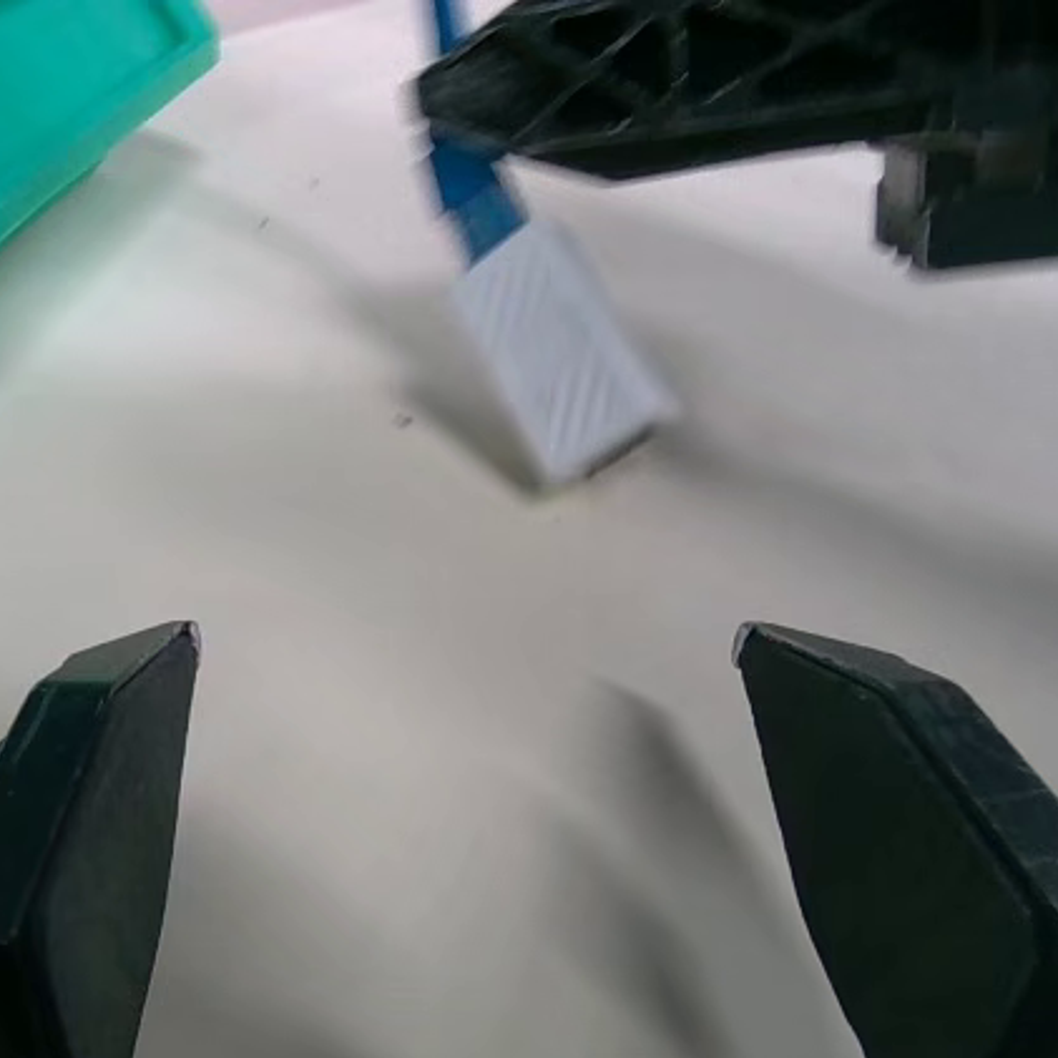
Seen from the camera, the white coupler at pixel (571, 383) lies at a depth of 0.15 m.
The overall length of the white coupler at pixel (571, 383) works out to 0.04 m.
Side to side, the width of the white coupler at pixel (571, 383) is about 0.02 m.
